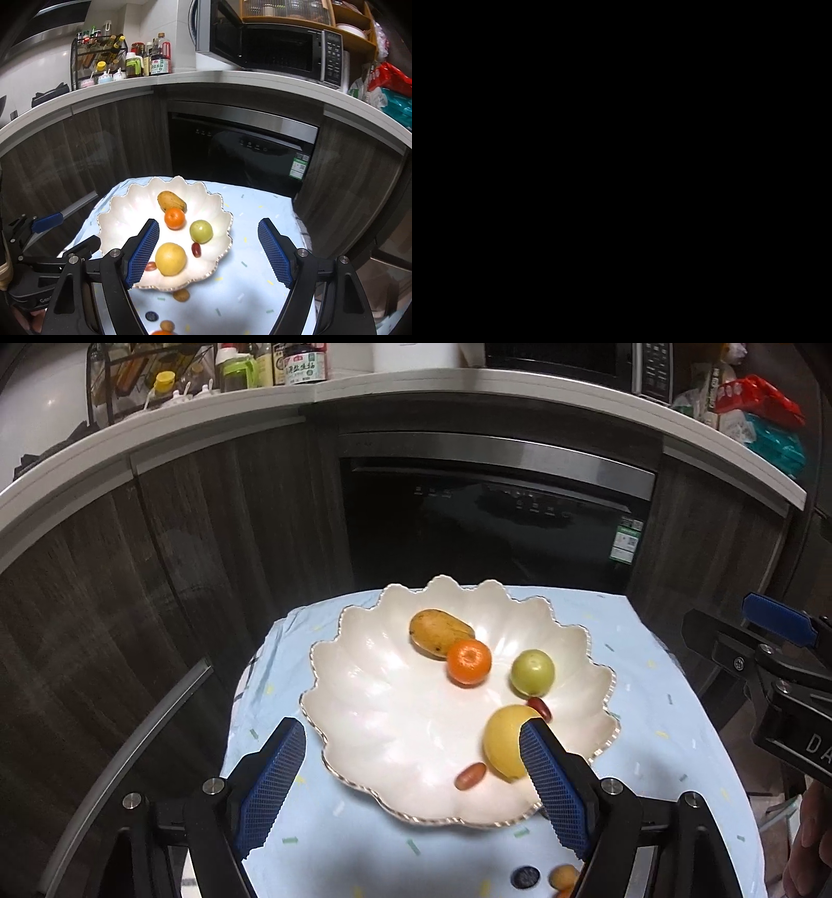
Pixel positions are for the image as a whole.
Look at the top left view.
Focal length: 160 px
Find the depth of the blue cloth at (257, 270). Give it in cm. Answer in JSON.
Answer:
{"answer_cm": 26.2}
Distance from the point at (125, 297) to the point at (198, 152)? Give it in cm. Answer in JSON.
Answer:
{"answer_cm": 61.9}
Measure how much further back the point at (198, 152) is relative to the point at (308, 115). Give it in cm. Answer in JSON.
Answer:
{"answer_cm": 30.5}
Tell me if the point at (183, 50) is nearer to the camera than 39 cm. Answer in JSON.
Answer:
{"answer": false}
Estimate the distance between the camera and the point at (229, 120). Give it in cm. Answer in JSON.
Answer:
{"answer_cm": 49.4}
